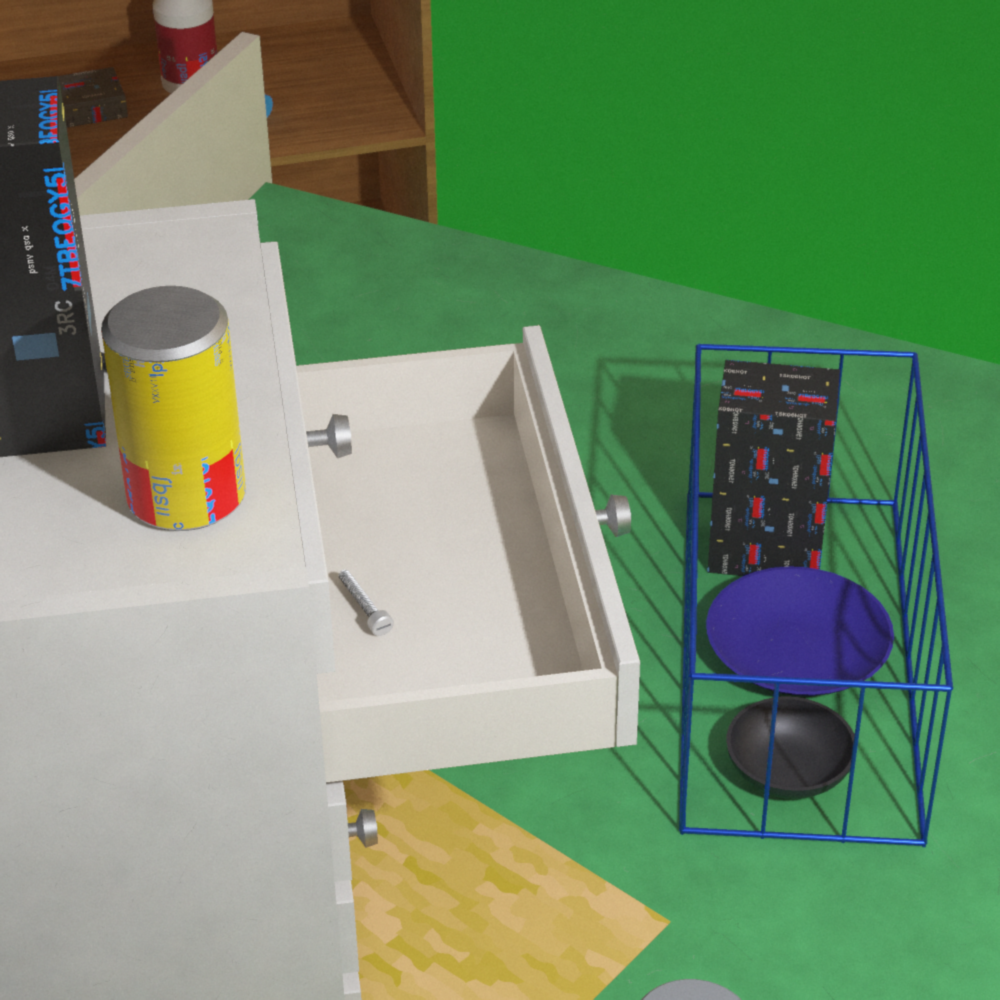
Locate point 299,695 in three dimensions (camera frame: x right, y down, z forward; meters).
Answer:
(-0.111, 0.108, 1.246)

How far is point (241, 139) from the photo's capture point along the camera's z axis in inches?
90.49

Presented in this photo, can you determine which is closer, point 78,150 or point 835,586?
point 835,586

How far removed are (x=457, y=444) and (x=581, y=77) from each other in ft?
7.474

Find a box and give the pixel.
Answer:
[771, 466]

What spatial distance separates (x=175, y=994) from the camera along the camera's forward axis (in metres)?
1.391

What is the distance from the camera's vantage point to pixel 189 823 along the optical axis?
1.296 meters

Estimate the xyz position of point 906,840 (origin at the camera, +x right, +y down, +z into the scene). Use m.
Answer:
(0.298, 0.250, 1.656)

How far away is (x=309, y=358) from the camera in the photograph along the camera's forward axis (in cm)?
213.1

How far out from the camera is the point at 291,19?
2.759 m

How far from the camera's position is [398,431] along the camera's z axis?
1581mm

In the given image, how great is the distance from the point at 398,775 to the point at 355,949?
300mm

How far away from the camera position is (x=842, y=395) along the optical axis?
2.079 metres

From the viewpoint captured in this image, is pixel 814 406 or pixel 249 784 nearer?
pixel 249 784

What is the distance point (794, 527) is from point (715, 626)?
0.109 m

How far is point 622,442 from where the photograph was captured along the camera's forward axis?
202.8cm

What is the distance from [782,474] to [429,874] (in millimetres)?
438

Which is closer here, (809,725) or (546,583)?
(546,583)
